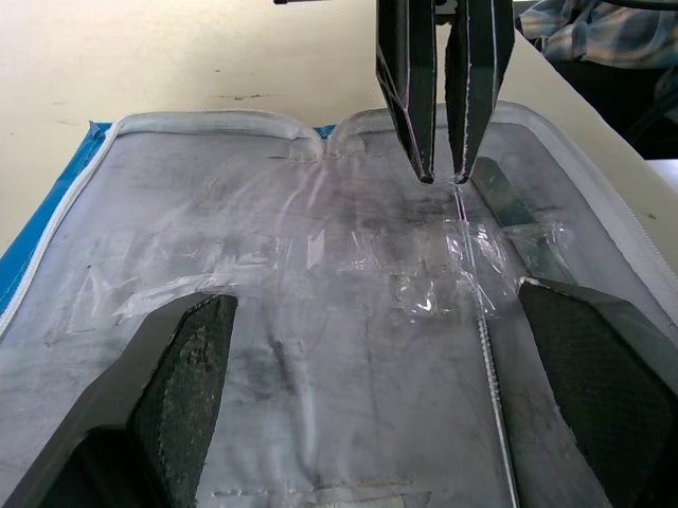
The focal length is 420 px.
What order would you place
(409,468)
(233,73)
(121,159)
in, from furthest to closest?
(233,73), (121,159), (409,468)

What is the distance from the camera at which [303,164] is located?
14.6 centimetres

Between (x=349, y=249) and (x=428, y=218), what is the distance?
0.088ft

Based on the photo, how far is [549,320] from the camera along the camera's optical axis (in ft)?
0.281

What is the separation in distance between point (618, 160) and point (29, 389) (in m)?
0.190

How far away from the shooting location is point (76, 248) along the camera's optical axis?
11.6 centimetres

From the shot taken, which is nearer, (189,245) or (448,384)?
(448,384)

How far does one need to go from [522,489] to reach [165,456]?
0.206 ft

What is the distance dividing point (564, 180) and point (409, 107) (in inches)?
2.55

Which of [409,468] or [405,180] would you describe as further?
[405,180]

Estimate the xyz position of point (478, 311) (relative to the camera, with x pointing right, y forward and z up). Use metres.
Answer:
(0.034, 0.102, -0.014)

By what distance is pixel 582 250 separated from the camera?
4.53 inches

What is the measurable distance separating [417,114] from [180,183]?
80mm

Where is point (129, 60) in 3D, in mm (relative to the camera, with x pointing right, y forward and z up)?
(-118, 229, 109)

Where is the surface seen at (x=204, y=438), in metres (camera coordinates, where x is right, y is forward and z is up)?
(-0.026, 0.079, -0.035)

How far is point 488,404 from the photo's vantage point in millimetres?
87

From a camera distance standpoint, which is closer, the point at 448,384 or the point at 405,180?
the point at 448,384

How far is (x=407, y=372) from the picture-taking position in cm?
9.3

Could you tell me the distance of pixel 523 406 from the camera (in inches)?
3.40

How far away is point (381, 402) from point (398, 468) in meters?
0.013

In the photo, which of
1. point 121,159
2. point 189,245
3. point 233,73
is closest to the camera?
point 189,245

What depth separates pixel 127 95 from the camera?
19.9 cm

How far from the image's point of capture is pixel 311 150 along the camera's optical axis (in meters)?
0.151
